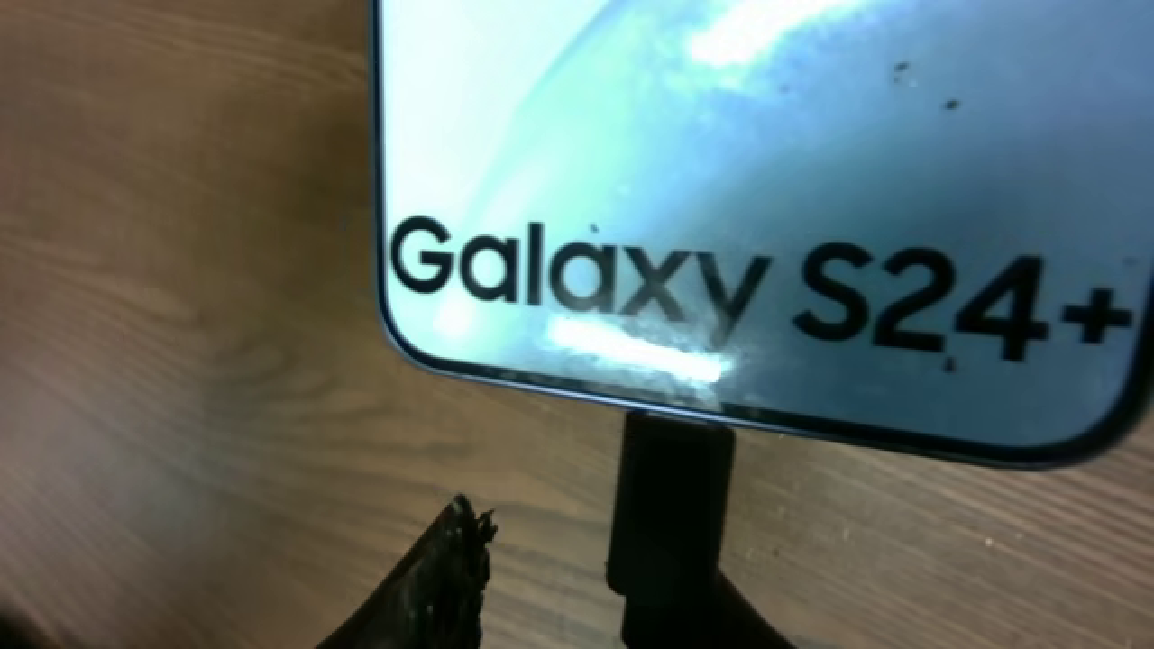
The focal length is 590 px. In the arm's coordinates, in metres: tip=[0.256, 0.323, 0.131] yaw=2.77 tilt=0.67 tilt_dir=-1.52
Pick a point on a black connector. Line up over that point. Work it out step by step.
Black connector: pixel (677, 514)
Spot straight below the gripper: (683, 474)
Gap right in the picture ≈ 0.020 m
Gap up in the picture ≈ 0.007 m (measured parallel to the ground, though from here the point appears below the landing spot)
Picture right, in the arm's axes = (cos(yaw), sin(yaw)) = (cos(2.77), sin(2.77)) = (-0.932, 0.363)
Picture up, in the arm's axes = (-sin(yaw), cos(yaw)) = (-0.363, -0.932)
Move = gap right × picture right + gap up × picture up = 0.020 × (-0.932, 0.363) + 0.007 × (-0.363, -0.932) = (-0.021, 0.001) m
New position = tip + move = (0.256, 0.323) + (-0.021, 0.001) = (0.235, 0.324) m
Length of the move = √((-0.021)² + 0.001²) = 0.021 m
Already lined up (within 0.02 m)? 0.021 ≥ 0.02, so no
